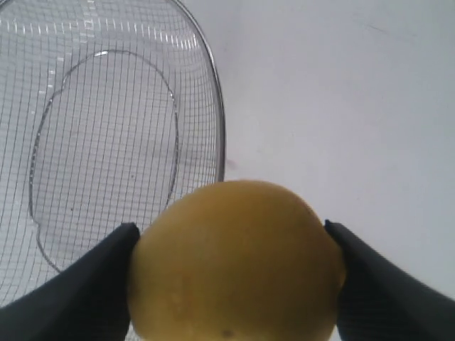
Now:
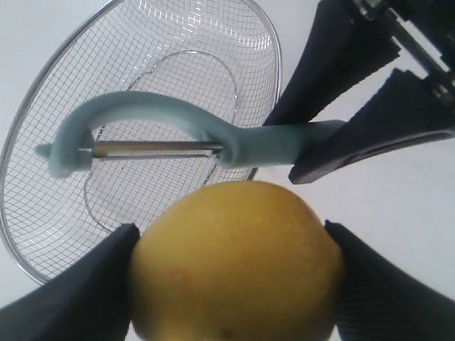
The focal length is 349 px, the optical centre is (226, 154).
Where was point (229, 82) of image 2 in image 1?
[159, 81]
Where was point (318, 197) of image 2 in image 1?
[285, 183]
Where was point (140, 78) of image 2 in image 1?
[51, 103]
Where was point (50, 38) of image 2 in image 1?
out of view
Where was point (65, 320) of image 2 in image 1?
on the gripper
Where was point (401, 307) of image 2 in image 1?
on the gripper
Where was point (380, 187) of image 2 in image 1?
[342, 157]
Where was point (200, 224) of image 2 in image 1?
moved
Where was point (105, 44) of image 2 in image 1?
out of view
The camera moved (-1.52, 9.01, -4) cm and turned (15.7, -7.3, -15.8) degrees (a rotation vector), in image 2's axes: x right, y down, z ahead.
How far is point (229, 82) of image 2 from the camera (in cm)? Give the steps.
Same point in image 1: (159, 81)
Lens distortion: small
With the camera's turn undone = (159, 81) rotated by (-15.7, 7.3, 15.8) degrees = (214, 168)
Parallax in y = 168 - 82 = 86 px
Pixels from centre = 168 - 154 = 14 px
Depth = (focal length × move down - pixels from centre × move ahead) / parallax = (349 × 9.01 - 14 × (-4)) / 86 = (3144.49 - (-56)) / 86 = 3200.49 / 86 = 37.2 cm
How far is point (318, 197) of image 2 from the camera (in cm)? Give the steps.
Same point in image 1: (285, 183)
Lens distortion: small
With the camera's turn undone = (285, 183) rotated by (-15.7, 7.3, 15.8) degrees = (312, 309)
Parallax in y = 309 - 197 = 112 px
Pixels from centre = 309 - 154 = 155 px
Depth = (focal length × move down - pixels from centre × move ahead) / parallax = (349 × 9.01 - 155 × (-4)) / 112 = (3144.49 - (-620)) / 112 = 3764.49 / 112 = 33.6 cm
